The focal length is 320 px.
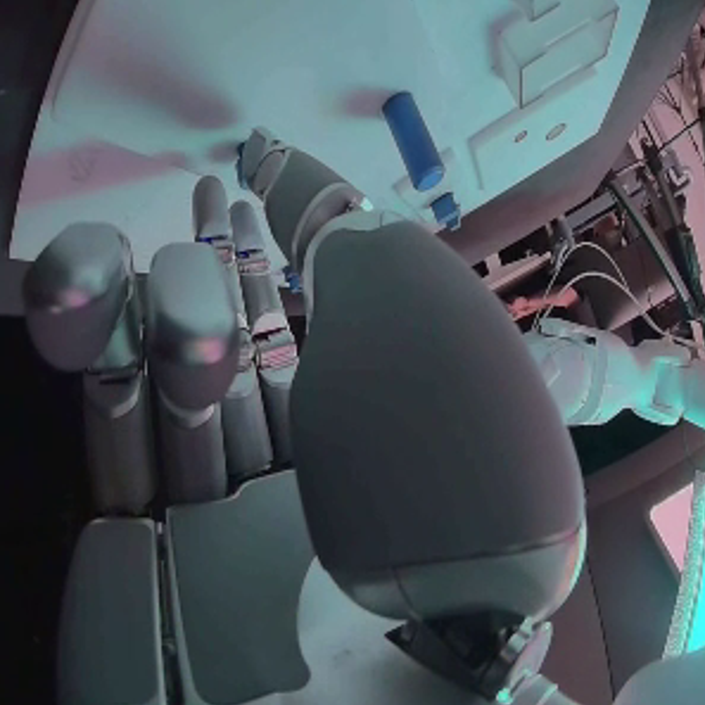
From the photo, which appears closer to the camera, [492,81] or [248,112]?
[248,112]

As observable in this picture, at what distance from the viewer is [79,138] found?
0.10 m

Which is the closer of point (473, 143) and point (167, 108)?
point (167, 108)

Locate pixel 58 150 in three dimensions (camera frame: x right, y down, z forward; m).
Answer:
(-0.134, -0.067, 0.093)

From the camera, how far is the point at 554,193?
0.46 meters

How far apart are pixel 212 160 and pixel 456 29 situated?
0.13 meters

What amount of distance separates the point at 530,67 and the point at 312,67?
11.6 cm

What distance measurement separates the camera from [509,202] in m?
0.40

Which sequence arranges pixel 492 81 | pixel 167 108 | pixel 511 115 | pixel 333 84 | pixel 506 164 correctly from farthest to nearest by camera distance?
pixel 506 164 → pixel 511 115 → pixel 492 81 → pixel 333 84 → pixel 167 108

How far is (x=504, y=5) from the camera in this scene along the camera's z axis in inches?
4.17

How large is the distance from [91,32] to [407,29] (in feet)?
0.40

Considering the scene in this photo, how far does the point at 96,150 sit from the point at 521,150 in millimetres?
316

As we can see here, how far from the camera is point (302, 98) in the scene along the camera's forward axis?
0.403 feet

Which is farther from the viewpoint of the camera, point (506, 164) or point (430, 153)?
point (506, 164)

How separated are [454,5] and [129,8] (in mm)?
130

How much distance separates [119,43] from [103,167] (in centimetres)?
7.1

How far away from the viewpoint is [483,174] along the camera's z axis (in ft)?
0.86

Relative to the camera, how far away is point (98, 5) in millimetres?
50

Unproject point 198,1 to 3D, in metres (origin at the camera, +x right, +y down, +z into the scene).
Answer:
(-0.048, -0.086, 0.066)

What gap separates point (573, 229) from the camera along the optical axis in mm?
1243

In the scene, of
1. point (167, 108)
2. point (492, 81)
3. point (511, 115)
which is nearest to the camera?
point (167, 108)

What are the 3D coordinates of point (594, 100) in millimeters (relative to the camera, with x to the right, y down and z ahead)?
(235, -174, 211)

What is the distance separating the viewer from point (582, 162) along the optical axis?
14.56 inches
